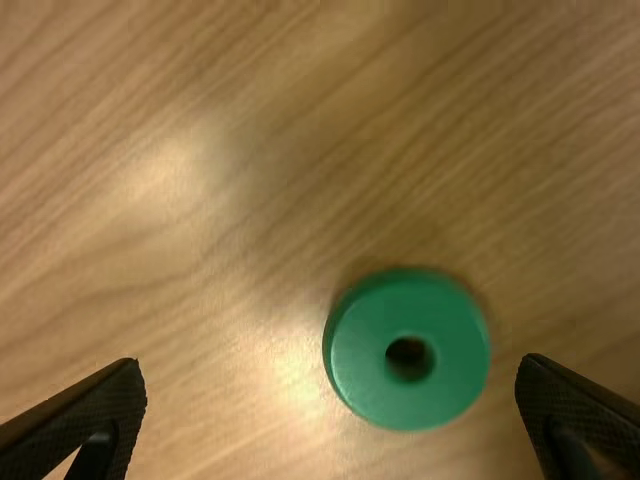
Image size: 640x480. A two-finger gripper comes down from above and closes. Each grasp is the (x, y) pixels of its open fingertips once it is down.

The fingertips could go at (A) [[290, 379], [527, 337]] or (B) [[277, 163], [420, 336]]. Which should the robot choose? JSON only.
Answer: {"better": "A", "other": "finger_hits_object"}

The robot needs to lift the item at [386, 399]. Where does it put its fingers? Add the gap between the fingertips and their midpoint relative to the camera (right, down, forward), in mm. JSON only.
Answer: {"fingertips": [[300, 363], [509, 314]], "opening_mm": 79, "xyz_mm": [29, 38, 146]}

